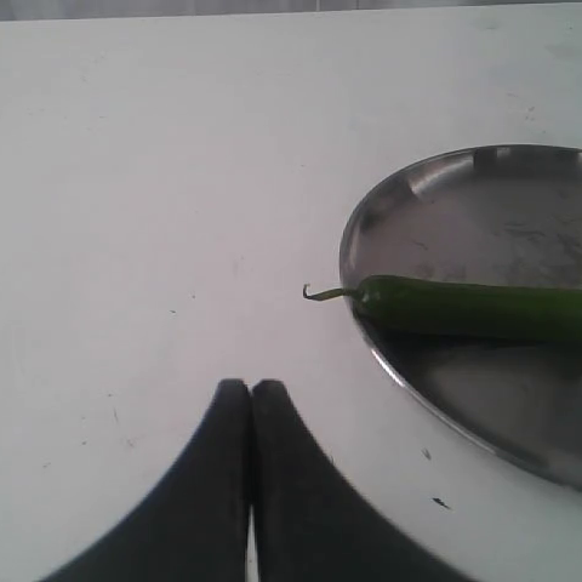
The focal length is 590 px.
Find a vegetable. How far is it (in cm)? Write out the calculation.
Position in the image: (475, 309)
Edge pixels: (450, 337), (454, 282)
Apparent span = √((454 − 450)² + (337 − 282)²) = 55 px
Real span ≈ 2.6 cm
Depth = focal length × real span ÷ apparent span = 590 × 2.6 ÷ 55 = 27.9 cm
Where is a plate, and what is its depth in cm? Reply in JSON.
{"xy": [488, 195], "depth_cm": 38.9}
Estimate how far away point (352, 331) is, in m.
0.301
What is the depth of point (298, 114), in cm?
49.2
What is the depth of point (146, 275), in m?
0.335
